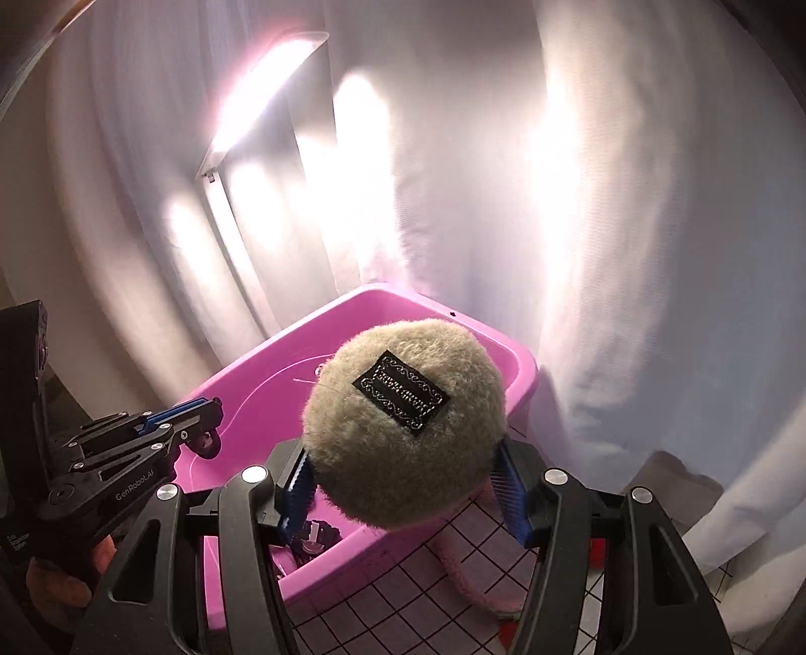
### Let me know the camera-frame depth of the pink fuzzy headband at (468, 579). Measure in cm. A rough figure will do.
26 centimeters.

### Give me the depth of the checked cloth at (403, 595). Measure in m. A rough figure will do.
0.26 meters.

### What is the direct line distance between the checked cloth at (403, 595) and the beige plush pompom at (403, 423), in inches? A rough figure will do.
12 inches.

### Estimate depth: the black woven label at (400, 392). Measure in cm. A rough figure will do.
9 centimeters.

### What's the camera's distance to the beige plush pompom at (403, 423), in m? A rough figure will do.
0.08 meters.

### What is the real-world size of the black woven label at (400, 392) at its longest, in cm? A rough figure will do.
2 centimeters.

